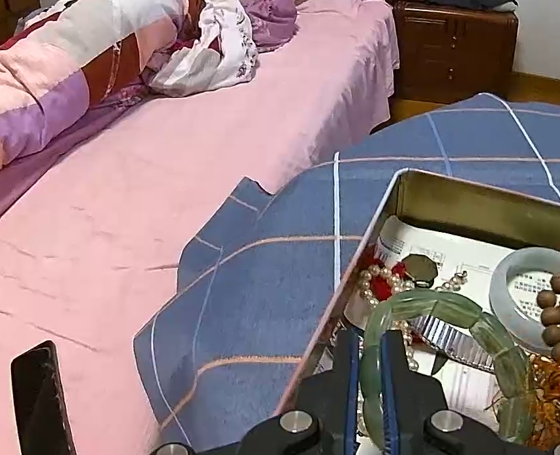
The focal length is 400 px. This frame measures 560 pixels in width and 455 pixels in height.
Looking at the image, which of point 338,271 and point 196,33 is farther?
point 196,33

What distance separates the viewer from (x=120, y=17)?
2.400 ft

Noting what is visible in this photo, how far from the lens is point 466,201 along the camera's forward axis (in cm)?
22.6

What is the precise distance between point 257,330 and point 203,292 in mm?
66

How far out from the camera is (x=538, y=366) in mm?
102

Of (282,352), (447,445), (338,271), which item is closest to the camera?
(447,445)

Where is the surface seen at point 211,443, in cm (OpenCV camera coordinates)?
(-3.8, 10.3, 17.4)

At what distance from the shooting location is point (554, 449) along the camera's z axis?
5.5 centimetres

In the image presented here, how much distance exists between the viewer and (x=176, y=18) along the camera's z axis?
88.1 cm

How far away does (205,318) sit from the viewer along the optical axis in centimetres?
23.5

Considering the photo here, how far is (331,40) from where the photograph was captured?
1106 millimetres

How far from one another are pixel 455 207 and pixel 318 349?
14.0 centimetres

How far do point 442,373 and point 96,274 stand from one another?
1.427 ft

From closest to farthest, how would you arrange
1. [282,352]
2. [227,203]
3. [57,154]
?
[282,352] < [227,203] < [57,154]

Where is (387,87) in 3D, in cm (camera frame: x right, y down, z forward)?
(35.6, -49.2, 130.1)

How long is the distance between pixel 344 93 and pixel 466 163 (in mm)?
619

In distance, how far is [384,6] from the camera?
55.68 inches

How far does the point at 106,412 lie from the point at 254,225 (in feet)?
0.776

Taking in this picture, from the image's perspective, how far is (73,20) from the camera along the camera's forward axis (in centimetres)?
68.5

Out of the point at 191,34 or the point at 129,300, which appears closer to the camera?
the point at 129,300

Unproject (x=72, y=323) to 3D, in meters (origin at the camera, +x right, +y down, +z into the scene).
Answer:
(-0.248, 0.107, 0.418)

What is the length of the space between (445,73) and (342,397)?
1.736 metres

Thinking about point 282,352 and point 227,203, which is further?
point 227,203
